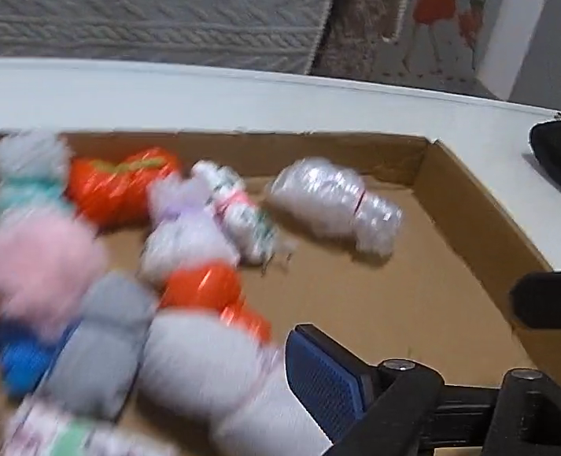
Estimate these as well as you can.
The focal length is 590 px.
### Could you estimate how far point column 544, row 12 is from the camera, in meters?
1.489 meters

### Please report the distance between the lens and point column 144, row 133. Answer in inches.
13.1 inches

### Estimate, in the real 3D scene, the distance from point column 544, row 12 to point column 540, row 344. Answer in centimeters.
146.5 centimeters

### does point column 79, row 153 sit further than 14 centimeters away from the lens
yes

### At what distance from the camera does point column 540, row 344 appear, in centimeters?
33.1 centimeters

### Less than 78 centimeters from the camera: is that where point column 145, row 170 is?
yes

